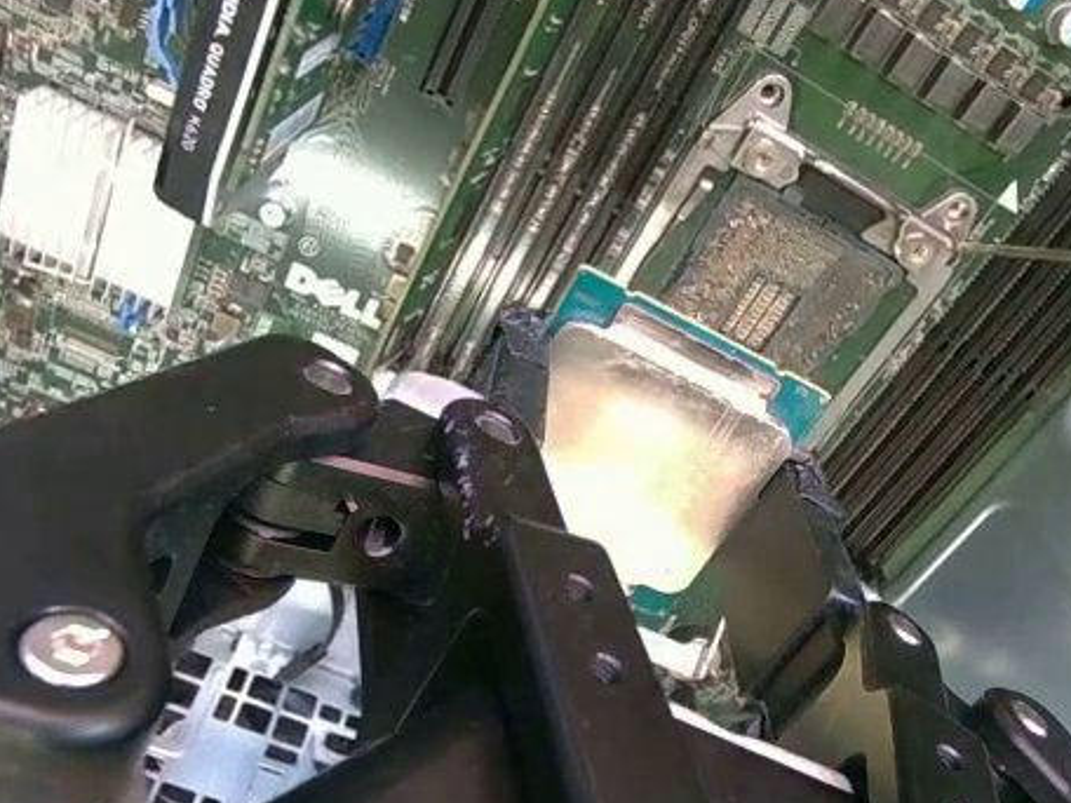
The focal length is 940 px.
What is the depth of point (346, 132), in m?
0.22
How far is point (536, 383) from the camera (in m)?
0.13
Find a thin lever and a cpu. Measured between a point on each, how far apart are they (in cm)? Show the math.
Thin lever: pixel (1055, 254), depth: about 23.4 cm
Cpu: pixel (642, 428), depth: about 14.4 cm
Offset in the image plane: about 12.0 cm
Depth offset = 23.4 - 14.4 = 9.0 cm
Straight-line distance = sqrt(offset in the image plane^2 + depth offset^2) = sqrt(12.0^2 + 9.0^2) = 15.0 cm
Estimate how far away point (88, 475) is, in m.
0.07
